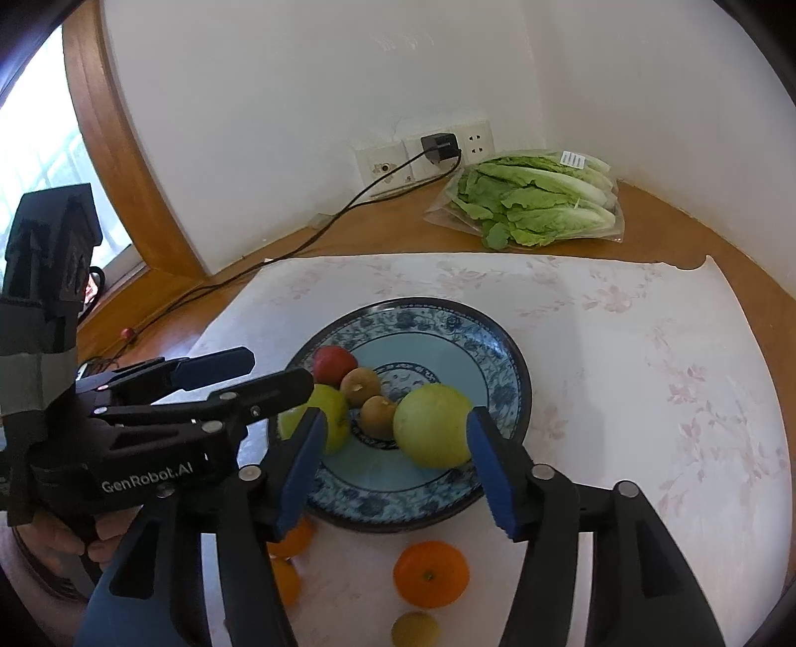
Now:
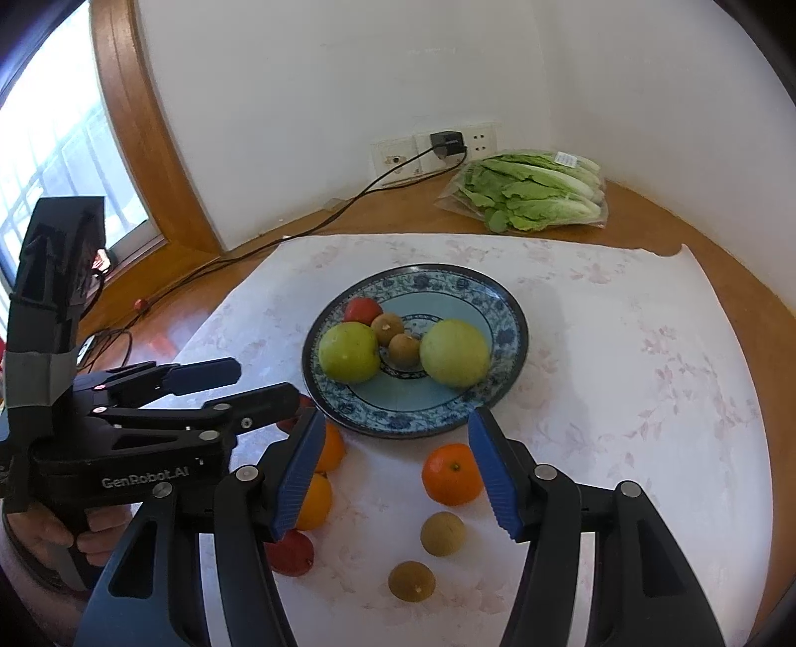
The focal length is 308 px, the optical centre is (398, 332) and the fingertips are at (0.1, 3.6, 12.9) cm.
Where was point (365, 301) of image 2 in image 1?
[336, 351]
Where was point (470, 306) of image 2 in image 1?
[463, 351]
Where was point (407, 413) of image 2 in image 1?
[381, 494]
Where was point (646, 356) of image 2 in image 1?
[671, 408]
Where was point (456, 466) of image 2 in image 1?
[429, 576]
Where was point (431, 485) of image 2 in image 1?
[403, 587]
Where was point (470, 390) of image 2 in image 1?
[457, 468]
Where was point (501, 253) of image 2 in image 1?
[501, 276]
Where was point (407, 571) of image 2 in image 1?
out of view
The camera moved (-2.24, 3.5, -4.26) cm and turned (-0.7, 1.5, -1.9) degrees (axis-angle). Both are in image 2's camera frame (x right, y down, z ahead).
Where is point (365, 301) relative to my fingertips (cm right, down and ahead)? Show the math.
Match in image 1: (336, 351)
Lens distortion: small
Without the rotation = (336, 351) rotated by (0.7, -1.5, 1.9) degrees = (327, 345)
Parallax in y = 345 - 301 = 44 px
Pixels from centre = 345 - 332 = 13 px
Depth = (focal length × move down - pixels from centre × move ahead) / parallax = (308 × 3.5 - 13 × (-4.26)) / 44 = (1078 - (-55.38)) / 44 = 1133.38 / 44 = 25.8 cm
Right of the camera = (x - centre x) × depth / focal length = (365 - 398) × 25.8 / 308 = -2.8 cm
Down from the camera = (y - centre y) × depth / focal length = (301 - 332) × 25.8 / 308 = -2.6 cm
From the fingertips = (right, down, depth) - fingertips = (-2.8, -2.6, 25.8) - (0.1, 3.6, 12.9) = (-2.9, -6.2, 12.9) cm
Would the fingertips close on that exact spot? no
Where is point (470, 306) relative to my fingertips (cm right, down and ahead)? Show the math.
Match in image 1: (463, 351)
Lens distortion: small
Without the rotation = (463, 351) rotated by (0.7, -1.5, 1.9) degrees = (454, 349)
Parallax in y = 349 - 306 = 43 px
Pixels from centre = 349 - 332 = 17 px
Depth = (focal length × move down - pixels from centre × move ahead) / parallax = (308 × 3.5 - 17 × (-4.26)) / 43 = (1078 - (-72.42)) / 43 = 1150.42 / 43 = 26.8 cm
Right of the camera ≈ 6.4 cm
Down from the camera ≈ -2.3 cm
From the fingertips = (right, down, depth) - fingertips = (6.4, -2.3, 26.8) - (0.1, 3.6, 12.9) = (6.3, -5.9, 13.9) cm
Would the fingertips close on that exact spot? no
